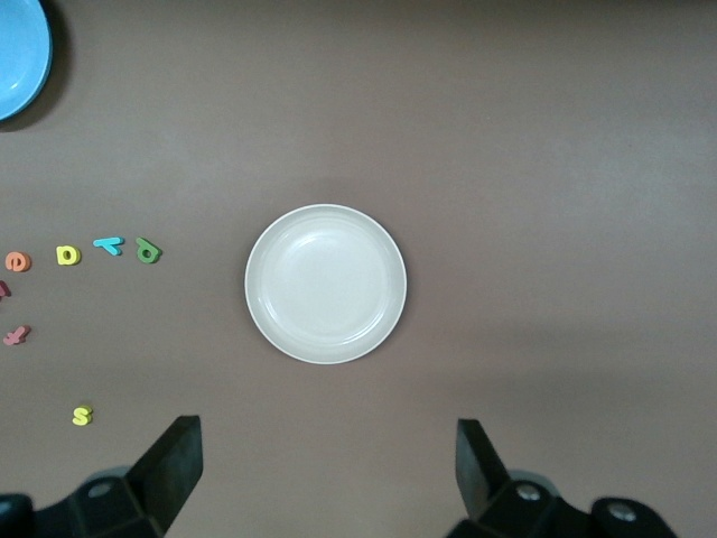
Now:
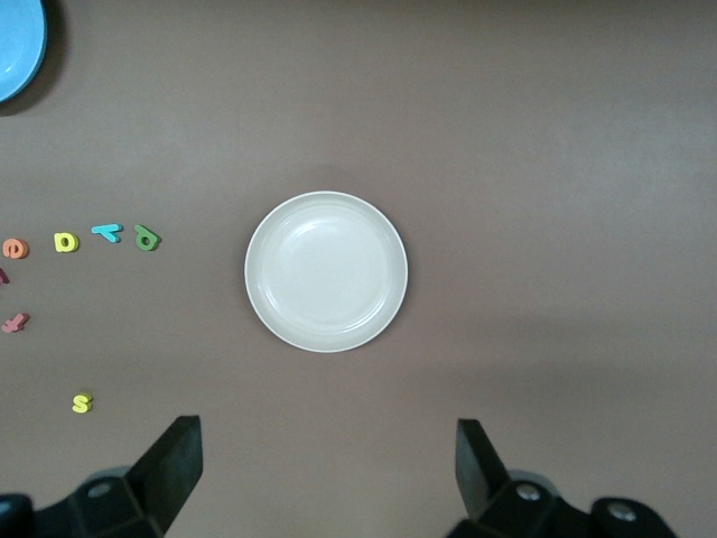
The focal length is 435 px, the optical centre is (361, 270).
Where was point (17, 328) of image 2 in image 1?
[18, 341]
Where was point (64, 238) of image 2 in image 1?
[66, 251]
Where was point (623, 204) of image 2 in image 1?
[620, 216]
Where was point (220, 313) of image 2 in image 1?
[220, 325]
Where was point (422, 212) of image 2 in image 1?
[421, 224]
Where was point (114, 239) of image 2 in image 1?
[116, 252]
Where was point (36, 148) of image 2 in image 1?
[39, 163]
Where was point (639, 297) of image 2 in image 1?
[637, 308]
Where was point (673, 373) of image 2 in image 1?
[672, 384]
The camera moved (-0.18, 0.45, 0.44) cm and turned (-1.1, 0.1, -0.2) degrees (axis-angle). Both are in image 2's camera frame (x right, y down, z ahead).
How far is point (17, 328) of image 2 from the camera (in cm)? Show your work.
Match in image 1: (18, 341)
Lens distortion: small
Corrected for the turn = (18, 341) rotated by (1.1, -0.1, 0.2) degrees = (18, 331)
Shift in y = 331 - 328 = 3 px, too small to triangulate
Estimated depth ≈ 56.1 cm
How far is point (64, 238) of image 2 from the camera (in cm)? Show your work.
Match in image 1: (66, 251)
Lens distortion: small
Corrected for the turn = (66, 251) rotated by (1.1, -0.1, 0.2) degrees = (65, 242)
Shift in y = 242 - 238 = 4 px, too small to triangulate
Estimated depth ≈ 54.7 cm
